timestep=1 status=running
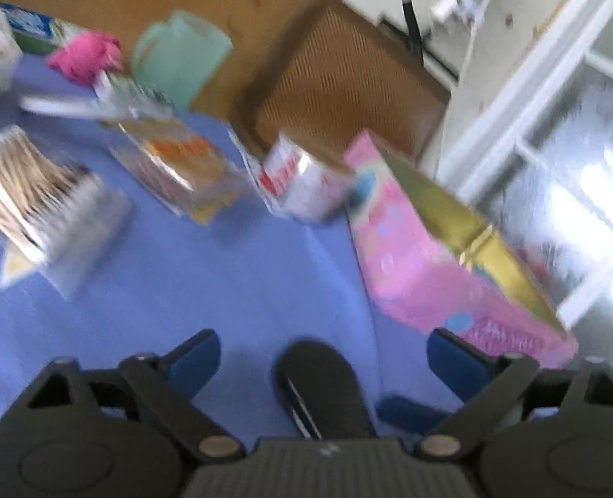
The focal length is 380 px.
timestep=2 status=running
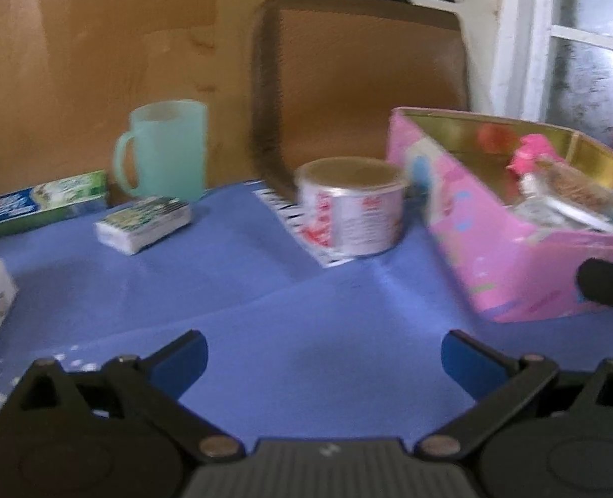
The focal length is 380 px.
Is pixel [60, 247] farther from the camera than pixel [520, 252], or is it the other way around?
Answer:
Pixel [60, 247].
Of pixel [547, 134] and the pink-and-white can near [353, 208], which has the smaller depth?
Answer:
The pink-and-white can near [353, 208].
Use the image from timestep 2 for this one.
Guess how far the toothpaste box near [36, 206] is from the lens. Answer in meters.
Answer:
0.331 m.
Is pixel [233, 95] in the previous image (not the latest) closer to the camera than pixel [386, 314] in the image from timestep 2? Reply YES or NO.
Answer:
NO.
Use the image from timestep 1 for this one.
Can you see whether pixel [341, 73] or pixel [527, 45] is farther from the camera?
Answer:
Pixel [527, 45].
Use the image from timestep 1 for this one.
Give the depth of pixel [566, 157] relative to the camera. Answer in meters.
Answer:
0.586 m.
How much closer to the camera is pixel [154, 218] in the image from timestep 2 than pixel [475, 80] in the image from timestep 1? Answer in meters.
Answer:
0.341 m.
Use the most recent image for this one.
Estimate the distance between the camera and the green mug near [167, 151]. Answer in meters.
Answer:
0.346 m.
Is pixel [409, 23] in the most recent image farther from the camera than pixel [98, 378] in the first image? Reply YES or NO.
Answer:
YES.
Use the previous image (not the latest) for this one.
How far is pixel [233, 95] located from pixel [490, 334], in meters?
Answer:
0.437 m.
